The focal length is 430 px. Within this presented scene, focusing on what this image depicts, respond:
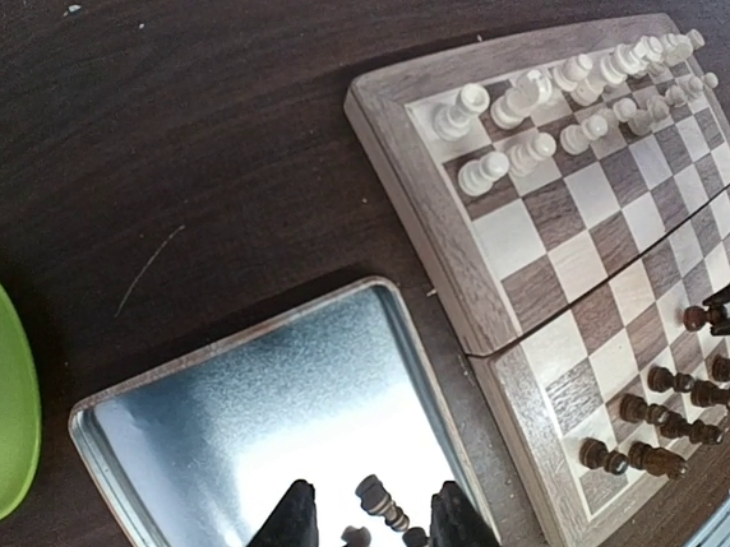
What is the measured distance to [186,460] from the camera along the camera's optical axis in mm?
179

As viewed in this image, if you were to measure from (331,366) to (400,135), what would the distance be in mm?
111

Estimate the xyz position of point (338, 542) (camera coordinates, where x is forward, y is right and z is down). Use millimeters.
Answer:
(189, -14, 136)

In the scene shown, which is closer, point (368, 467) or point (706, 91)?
point (368, 467)

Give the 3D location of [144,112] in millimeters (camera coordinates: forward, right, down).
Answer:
(191, -113, -83)

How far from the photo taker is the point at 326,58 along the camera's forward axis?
0.212 metres

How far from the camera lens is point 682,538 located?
23.5 centimetres

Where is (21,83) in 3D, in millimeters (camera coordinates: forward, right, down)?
(178, -199, -110)

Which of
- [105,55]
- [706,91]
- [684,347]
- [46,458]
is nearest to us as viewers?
[46,458]

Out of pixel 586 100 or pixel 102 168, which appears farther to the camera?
pixel 586 100

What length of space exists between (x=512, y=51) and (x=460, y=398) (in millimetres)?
189

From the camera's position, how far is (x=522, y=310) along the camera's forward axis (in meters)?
0.191

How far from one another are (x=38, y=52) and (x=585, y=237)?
32.7cm

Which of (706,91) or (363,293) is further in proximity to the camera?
(706,91)

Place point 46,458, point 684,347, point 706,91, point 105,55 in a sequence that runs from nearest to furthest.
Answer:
point 46,458, point 105,55, point 684,347, point 706,91

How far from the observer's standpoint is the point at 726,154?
23.9 cm

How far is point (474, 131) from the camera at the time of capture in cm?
19.6

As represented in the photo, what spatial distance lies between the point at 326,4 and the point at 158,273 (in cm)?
17.5

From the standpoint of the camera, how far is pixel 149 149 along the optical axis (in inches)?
7.50

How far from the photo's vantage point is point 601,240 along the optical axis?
0.204m

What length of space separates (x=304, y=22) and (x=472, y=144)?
118 millimetres

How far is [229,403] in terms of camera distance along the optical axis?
0.186m

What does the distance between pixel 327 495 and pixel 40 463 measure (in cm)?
15.3
